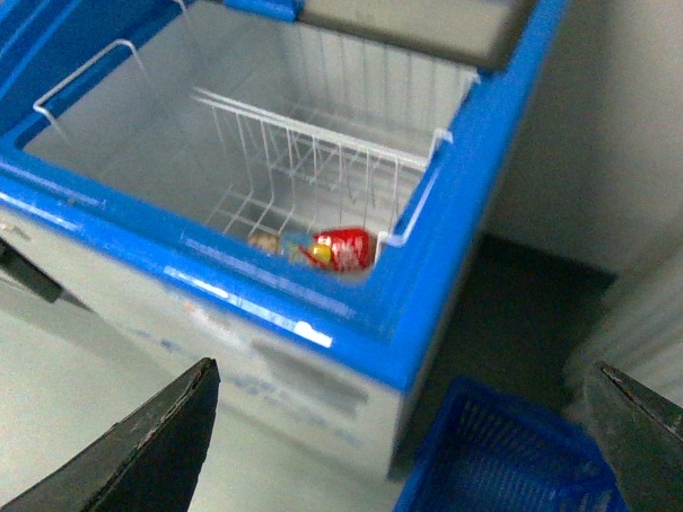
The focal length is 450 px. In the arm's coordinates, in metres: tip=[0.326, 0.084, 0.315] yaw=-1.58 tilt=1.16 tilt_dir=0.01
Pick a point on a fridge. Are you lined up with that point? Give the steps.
Fridge: pixel (227, 283)
Spot straight below the gripper: (385, 508)
Error right in the image ≈ -0.108 m
Error up in the image ≈ 0.140 m
Image right, in the arm's axes = (cos(yaw), sin(yaw)) = (cos(-1.58), sin(-1.58)) = (-0.009, -1.000)
Image up, in the arm's axes = (-sin(yaw), cos(yaw)) = (1.000, -0.009)
Move = error right × image right + error up × image up = -0.108 × (-0.009, -1.000) + 0.140 × (1.000, -0.009) = (0.141, 0.107) m
Goal = tip + move = (0.326, 0.084) + (0.141, 0.107) = (0.467, 0.191) m
Distance to move = √(0.141² + 0.107²) = 0.177 m
Lined up (within 0.02 m)? 0.177 ≥ 0.02, so no
